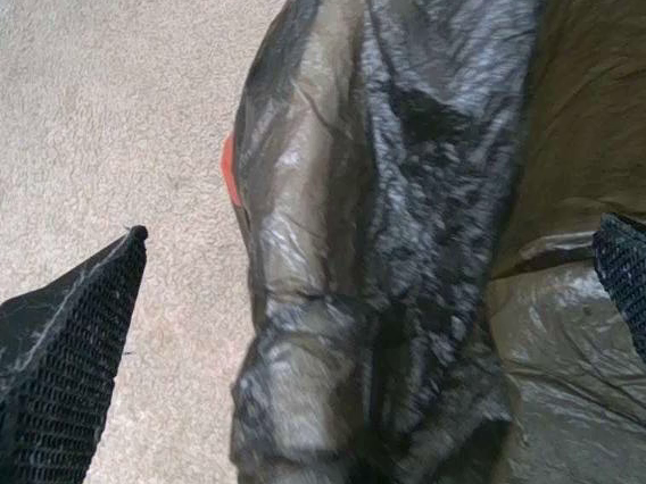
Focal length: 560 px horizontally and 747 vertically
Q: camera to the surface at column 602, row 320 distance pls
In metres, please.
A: 0.320 m
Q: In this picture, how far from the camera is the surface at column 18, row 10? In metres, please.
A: 0.520 m
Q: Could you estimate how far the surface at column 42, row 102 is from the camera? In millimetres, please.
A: 478 mm
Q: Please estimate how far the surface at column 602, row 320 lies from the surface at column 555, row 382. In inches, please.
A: 1.5 in
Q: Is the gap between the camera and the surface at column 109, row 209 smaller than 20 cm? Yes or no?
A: no
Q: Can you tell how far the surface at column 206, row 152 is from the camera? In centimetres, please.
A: 43.0 cm
